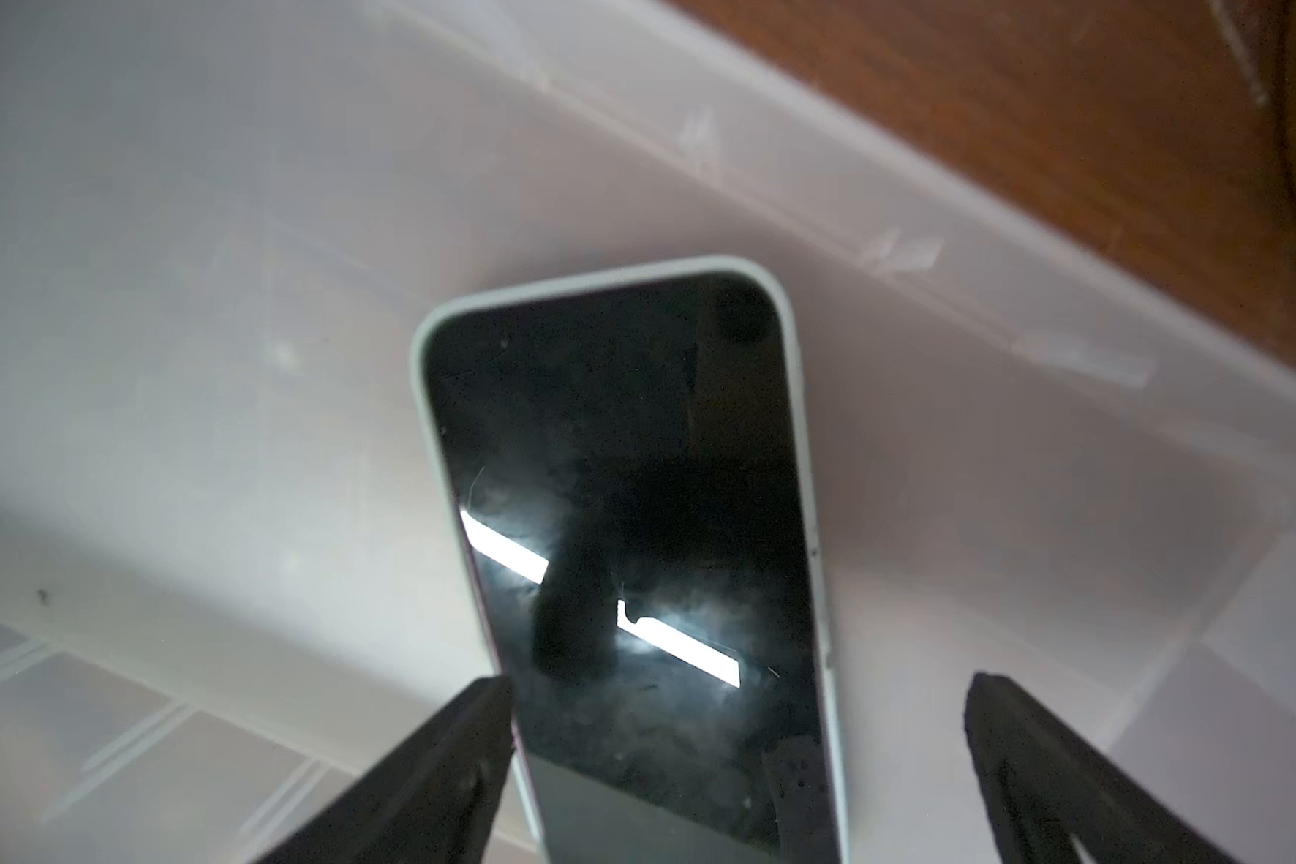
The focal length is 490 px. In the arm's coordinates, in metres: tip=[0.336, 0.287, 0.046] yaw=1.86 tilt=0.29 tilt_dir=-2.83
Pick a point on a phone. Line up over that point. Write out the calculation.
Phone: pixel (612, 408)
Where the gripper would land: (713, 638)
Error right in the image ≈ -0.022 m
Error up in the image ≈ 0.051 m
Image right, in the arm's axes = (cos(yaw), sin(yaw)) = (cos(1.86), sin(1.86)) = (-0.285, 0.958)
Image up, in the arm's axes = (-sin(yaw), cos(yaw)) = (-0.958, -0.285)
Move = error right × image right + error up × image up = -0.022 × (-0.285, 0.958) + 0.051 × (-0.958, -0.285) = (-0.043, -0.036) m
New position = tip + move = (0.336, 0.287) + (-0.043, -0.036) = (0.293, 0.251) m
Length of the move = √((-0.043)² + (-0.036)²) = 0.056 m
Lined up before moving (within 0.02 m)? 0.056 ≥ 0.02, so no
